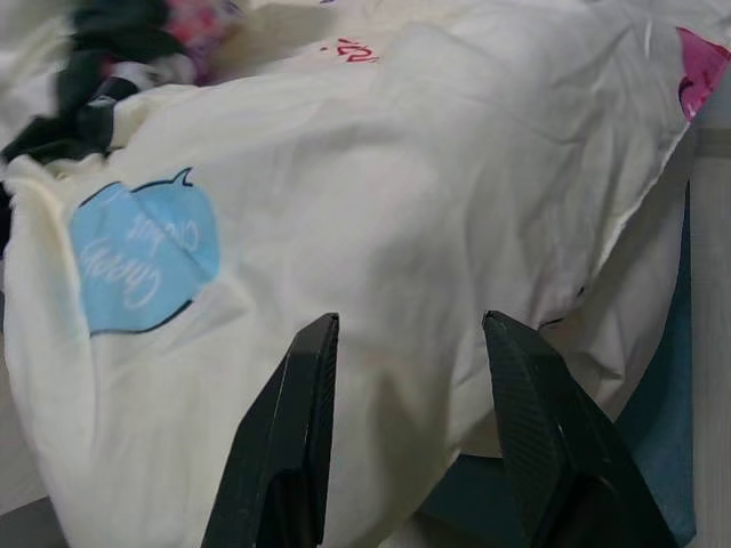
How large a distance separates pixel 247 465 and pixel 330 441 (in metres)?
0.024

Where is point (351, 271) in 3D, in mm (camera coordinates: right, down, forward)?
(-5, 0, 141)

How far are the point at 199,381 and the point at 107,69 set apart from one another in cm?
22.4

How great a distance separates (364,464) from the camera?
13.2 centimetres

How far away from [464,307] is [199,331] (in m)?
0.086

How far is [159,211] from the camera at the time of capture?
0.569ft

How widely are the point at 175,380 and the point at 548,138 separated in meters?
0.162

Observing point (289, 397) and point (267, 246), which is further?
point (267, 246)

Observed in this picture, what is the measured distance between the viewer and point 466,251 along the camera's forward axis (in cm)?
15.4

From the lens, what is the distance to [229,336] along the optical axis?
0.479 ft

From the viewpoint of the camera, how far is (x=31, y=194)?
0.714 feet

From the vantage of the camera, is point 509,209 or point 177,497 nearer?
point 177,497

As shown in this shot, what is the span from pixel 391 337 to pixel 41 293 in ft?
0.446

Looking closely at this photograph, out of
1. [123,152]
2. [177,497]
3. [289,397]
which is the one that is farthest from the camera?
[123,152]

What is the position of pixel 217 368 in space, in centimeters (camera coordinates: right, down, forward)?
(-4.6, 3.0, 14.1)

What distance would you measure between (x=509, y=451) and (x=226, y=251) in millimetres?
112

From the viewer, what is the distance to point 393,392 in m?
0.139

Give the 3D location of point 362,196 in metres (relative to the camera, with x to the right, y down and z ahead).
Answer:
(-0.001, -0.024, 0.153)

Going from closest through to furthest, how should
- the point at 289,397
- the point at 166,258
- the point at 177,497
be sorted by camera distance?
the point at 289,397
the point at 177,497
the point at 166,258

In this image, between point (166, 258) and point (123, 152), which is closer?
point (166, 258)

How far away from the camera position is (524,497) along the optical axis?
0.081 meters

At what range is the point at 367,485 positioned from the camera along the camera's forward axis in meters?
0.131

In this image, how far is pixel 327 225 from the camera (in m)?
0.151
